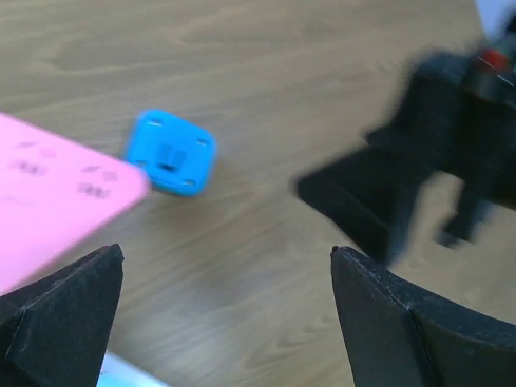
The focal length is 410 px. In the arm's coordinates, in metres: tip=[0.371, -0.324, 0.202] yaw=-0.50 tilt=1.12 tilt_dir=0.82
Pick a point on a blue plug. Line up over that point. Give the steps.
Blue plug: at (171, 153)
Going straight down, the gripper lands at: (125, 267)
Gap right in the picture ~ 0.028 m
Gap up in the picture ~ 0.088 m
Picture right, in the arm's axes = (cos(yaw), sin(yaw)) = (cos(-0.50), sin(-0.50)) = (0.878, -0.479)
Picture up, in the arm's axes = (-sin(yaw), cos(yaw)) = (0.479, 0.878)
Move = gap right * picture right + gap up * picture up = 0.028 * (0.878, -0.479) + 0.088 * (0.479, 0.878) = (0.067, 0.064) m
Goal = tip + move = (0.371, -0.324) + (0.067, 0.064) = (0.438, -0.260) m
Length of the move = sqrt(0.067**2 + 0.064**2) = 0.093 m
Lined up to begin with (within 0.02 m)? 0.093 >= 0.02, so no
